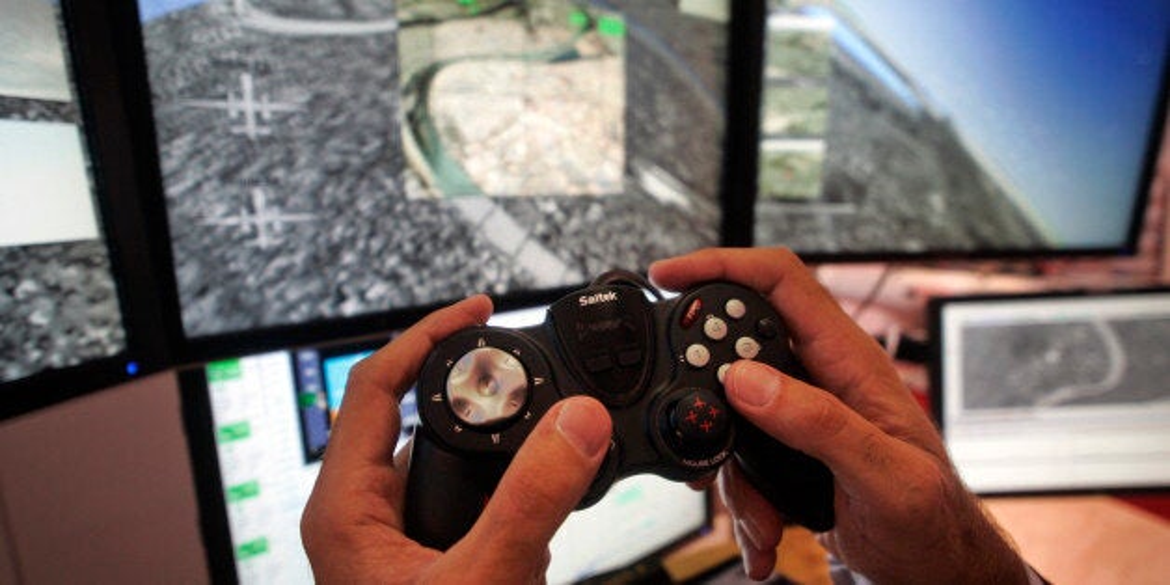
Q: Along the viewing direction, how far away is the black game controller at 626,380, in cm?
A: The depth is 28.1 cm.
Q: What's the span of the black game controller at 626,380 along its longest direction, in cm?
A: Looks like 14.5 cm.
